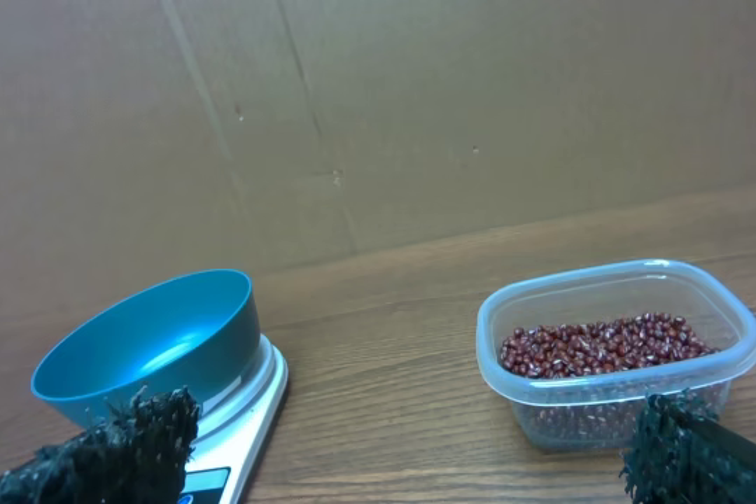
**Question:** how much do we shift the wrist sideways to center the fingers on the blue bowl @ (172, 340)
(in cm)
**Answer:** Roughly 23.9 cm to the left.

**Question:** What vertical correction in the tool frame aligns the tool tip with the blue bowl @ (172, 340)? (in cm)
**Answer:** For the arm to point straight at the blue bowl @ (172, 340), its up/down shift in the gripper's own frame is 18.9 cm down.

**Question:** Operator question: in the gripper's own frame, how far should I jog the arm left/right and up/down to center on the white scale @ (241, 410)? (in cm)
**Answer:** The gripper should go 14.2 cm to the left and 19.4 cm down.

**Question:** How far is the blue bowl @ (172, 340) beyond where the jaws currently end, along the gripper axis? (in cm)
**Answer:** 28.6 cm from the fingertips.

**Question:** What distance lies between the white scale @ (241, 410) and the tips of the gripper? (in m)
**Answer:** I estimate 0.313 m.

